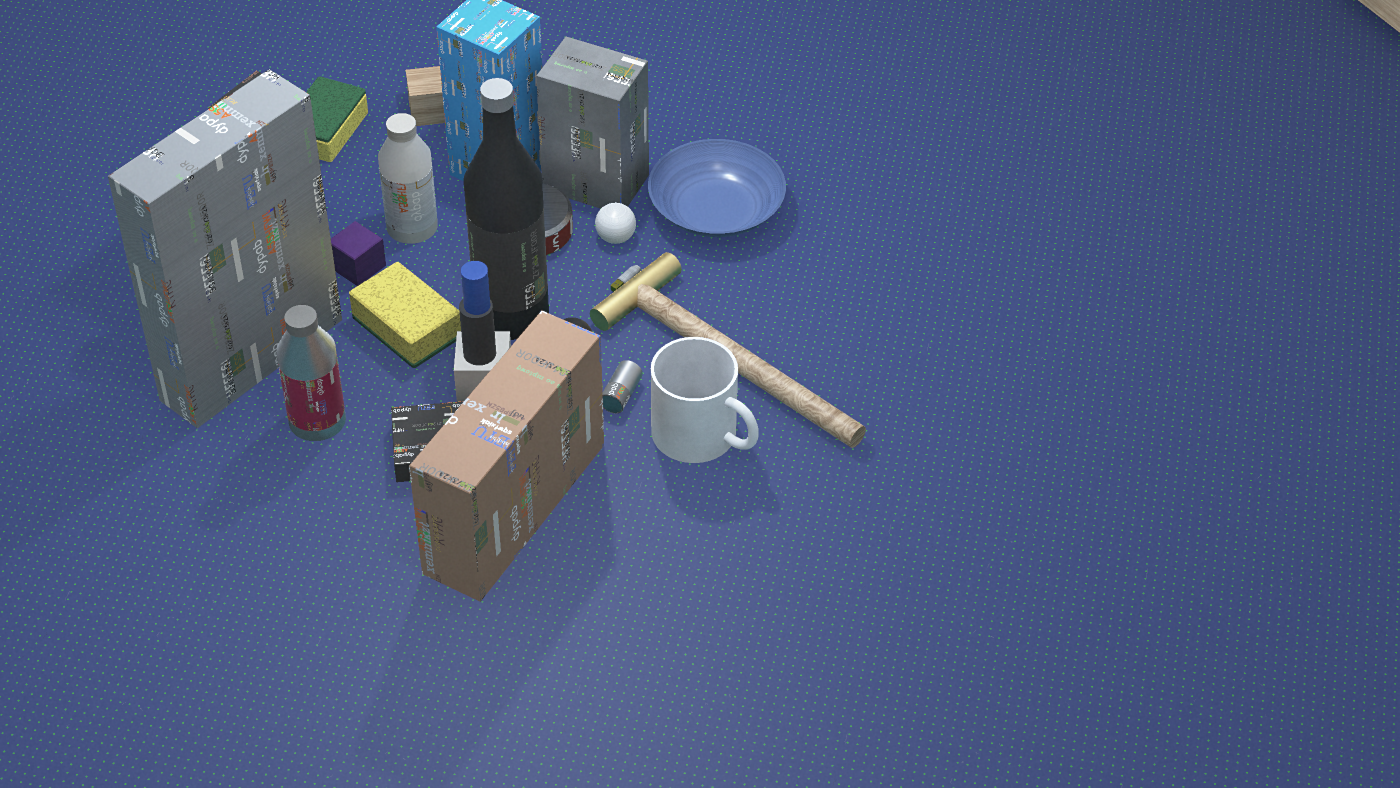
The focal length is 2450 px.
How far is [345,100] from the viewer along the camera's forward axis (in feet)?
8.776

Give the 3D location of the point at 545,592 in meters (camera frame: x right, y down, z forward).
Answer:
(-0.143, 0.184, 2.271)

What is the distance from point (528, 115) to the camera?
2.576 metres

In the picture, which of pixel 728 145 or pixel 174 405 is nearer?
pixel 174 405

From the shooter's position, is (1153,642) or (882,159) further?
(882,159)

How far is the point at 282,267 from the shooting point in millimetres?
2378

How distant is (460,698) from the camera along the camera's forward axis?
2191 millimetres

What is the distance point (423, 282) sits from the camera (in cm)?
248.5

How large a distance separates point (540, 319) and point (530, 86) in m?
0.366

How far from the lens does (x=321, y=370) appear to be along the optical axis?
2.325m

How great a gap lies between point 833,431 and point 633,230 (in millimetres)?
338

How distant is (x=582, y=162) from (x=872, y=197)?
31.5 centimetres

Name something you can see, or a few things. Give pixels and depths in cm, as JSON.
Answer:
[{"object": "box", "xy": [593, 123], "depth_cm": 252.8}, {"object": "bottle", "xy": [507, 215], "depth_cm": 235.7}]

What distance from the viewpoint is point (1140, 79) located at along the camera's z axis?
2764 mm

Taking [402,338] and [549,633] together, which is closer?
[549,633]

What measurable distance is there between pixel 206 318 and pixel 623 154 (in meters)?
0.483

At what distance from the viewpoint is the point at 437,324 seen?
2446mm

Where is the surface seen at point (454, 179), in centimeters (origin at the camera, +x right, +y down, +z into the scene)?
(-26.4, -23.1, 264.4)
